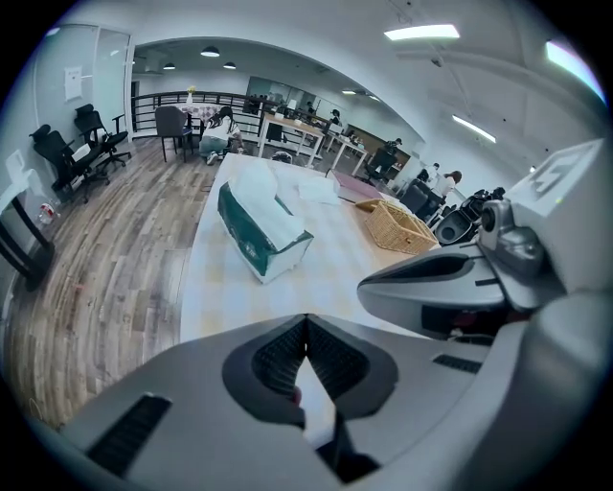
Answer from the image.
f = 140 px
### What distance is there between the spot at (347, 172) and the spot at (401, 132) in m? Format: JSON
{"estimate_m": 3.27}

### How far is the spot at (347, 172) from where the picture was taken in m? Format: JSON
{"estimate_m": 3.65}

### Which is nearer to us in this shot, the spot at (422, 132) or the spot at (252, 234)? Format: JSON
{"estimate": "spot at (252, 234)"}

### How far does the spot at (401, 132) lie from the point of view of this shot in m? Format: JSON
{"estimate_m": 4.00}

